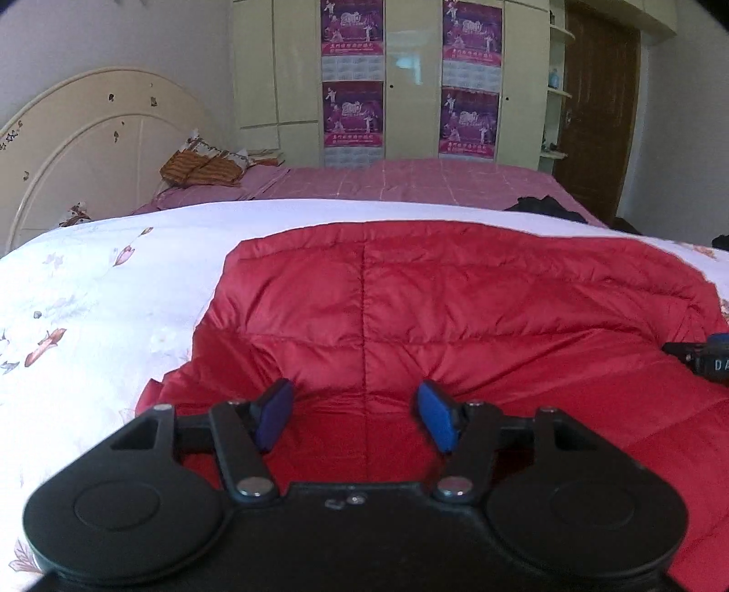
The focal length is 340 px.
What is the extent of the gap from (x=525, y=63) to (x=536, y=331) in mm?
2309

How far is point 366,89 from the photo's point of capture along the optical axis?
178.8 cm

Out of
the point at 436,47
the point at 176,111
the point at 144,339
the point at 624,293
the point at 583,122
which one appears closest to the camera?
the point at 624,293

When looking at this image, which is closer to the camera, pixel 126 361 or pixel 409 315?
pixel 409 315

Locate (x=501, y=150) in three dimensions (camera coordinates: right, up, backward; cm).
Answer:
(96.6, 106.0, -193.2)

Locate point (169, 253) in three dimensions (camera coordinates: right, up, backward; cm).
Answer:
(-18.0, 5.3, -28.6)

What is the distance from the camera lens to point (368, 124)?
6.325 feet

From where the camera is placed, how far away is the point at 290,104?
186.6 centimetres

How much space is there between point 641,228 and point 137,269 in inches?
139.17

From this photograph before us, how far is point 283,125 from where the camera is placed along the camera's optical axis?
6.396ft

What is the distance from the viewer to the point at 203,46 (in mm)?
1287

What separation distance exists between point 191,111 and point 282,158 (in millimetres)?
791

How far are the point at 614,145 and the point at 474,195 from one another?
2.276 metres

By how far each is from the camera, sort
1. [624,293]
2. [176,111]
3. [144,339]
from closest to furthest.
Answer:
1. [624,293]
2. [144,339]
3. [176,111]

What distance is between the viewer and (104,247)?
0.991 feet

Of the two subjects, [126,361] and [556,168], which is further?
[556,168]

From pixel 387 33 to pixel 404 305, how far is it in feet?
7.107

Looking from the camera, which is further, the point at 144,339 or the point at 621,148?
the point at 621,148

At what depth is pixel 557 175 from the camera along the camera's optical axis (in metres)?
2.332

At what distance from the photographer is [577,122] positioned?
2031 mm

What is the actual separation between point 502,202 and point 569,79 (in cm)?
196.1

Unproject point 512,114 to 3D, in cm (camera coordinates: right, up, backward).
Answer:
(101.6, 127.2, -177.1)

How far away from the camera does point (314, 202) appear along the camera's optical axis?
36.5 centimetres
